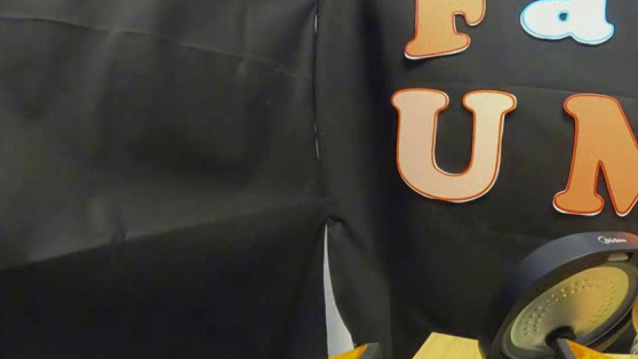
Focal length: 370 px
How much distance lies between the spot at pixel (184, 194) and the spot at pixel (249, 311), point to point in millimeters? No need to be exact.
~343 mm
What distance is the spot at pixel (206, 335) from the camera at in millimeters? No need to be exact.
~704 mm
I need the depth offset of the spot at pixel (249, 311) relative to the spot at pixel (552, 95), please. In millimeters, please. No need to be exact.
~143 mm
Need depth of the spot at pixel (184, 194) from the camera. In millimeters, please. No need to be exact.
~693 mm
